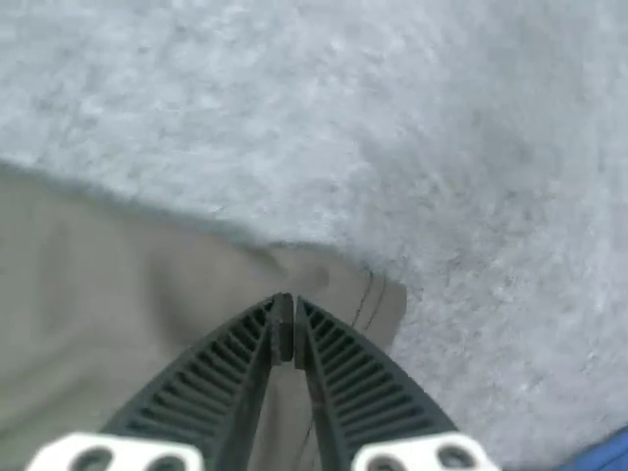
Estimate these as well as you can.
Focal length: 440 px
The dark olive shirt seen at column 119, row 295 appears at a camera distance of 175 mm.
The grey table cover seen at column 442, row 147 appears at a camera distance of 203 mm.
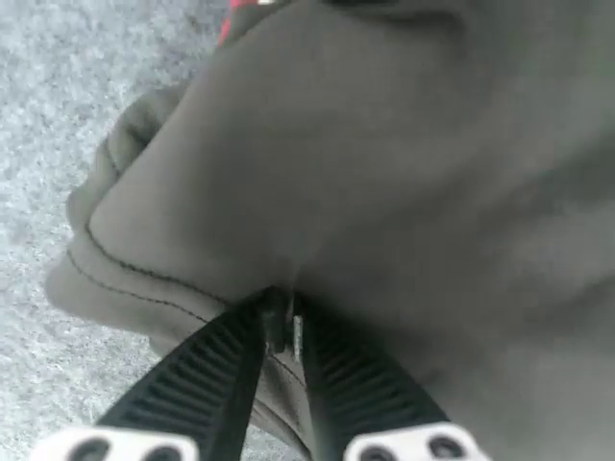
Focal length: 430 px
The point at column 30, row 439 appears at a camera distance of 220 mm.
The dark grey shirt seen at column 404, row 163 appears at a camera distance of 123 mm.
